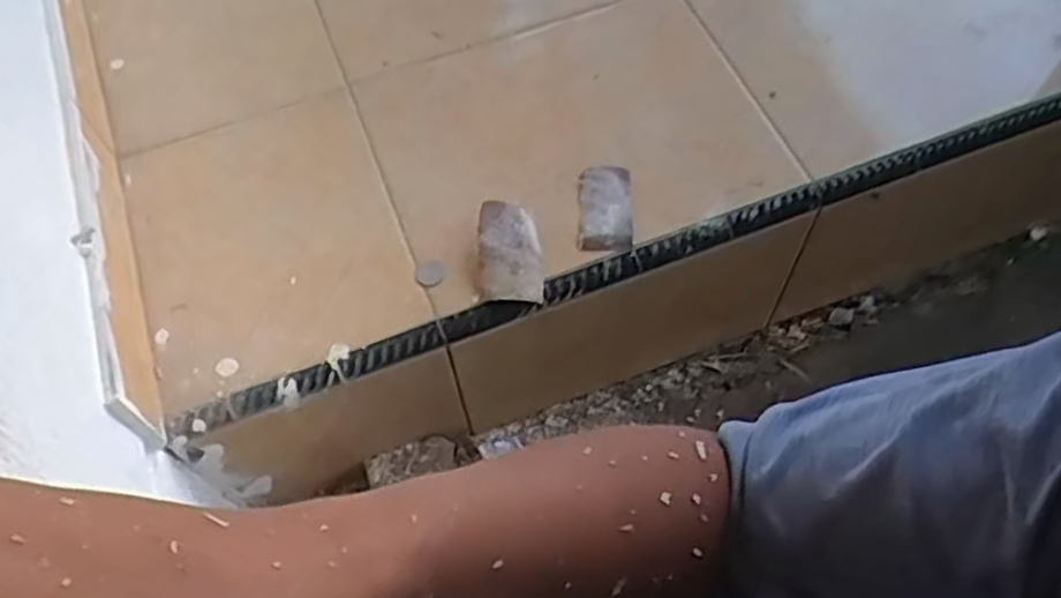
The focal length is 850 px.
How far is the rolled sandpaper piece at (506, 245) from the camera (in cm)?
81.1
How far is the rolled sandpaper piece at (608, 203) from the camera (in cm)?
84.9
